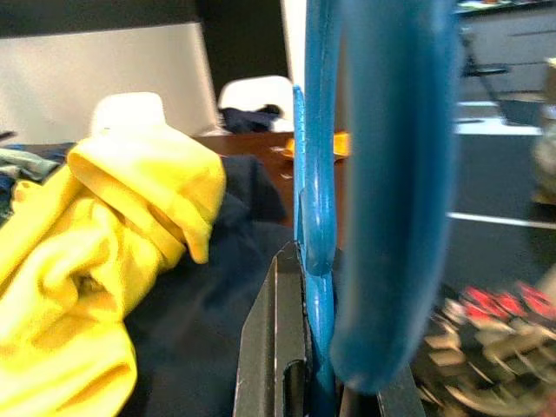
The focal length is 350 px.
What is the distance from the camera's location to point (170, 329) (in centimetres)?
22.8

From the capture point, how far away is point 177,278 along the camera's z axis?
0.268 m

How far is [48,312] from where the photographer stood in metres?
0.207

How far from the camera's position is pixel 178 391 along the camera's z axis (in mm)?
194

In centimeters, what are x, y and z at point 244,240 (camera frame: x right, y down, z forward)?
(-2.9, 3.2, 31.0)

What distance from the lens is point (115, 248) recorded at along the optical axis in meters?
0.230

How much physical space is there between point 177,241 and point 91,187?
0.072 metres

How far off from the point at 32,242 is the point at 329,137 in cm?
22.9

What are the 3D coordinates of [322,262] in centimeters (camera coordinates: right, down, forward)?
(1.0, 1.2, 7.4)

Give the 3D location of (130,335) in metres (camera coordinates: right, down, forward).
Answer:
(-0.093, 0.084, 0.223)

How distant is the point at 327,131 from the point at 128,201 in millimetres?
202

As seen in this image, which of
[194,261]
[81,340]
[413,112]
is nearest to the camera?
[413,112]

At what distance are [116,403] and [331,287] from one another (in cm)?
16.6

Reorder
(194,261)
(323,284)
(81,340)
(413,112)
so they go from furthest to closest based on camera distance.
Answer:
(194,261), (81,340), (323,284), (413,112)

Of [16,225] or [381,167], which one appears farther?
[16,225]

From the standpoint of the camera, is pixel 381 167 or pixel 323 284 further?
pixel 323 284

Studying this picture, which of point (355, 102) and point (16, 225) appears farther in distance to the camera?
point (16, 225)

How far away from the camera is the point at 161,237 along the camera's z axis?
25.9cm

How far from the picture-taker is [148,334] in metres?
0.224

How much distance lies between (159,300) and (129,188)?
0.268ft

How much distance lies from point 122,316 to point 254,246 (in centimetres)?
12.2

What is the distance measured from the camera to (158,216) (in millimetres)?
259

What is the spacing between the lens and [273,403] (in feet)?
0.199
